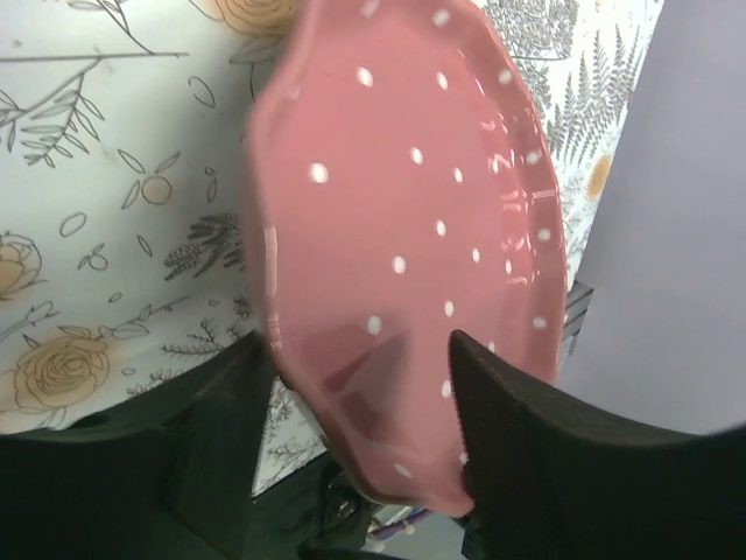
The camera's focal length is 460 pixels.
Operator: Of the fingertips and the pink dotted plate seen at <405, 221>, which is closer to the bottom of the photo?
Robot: the fingertips
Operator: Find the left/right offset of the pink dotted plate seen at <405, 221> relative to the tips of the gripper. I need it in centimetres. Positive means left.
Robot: -1.4
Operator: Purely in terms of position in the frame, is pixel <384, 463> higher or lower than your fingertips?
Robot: lower
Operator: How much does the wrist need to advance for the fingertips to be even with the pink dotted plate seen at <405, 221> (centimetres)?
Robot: 2.9
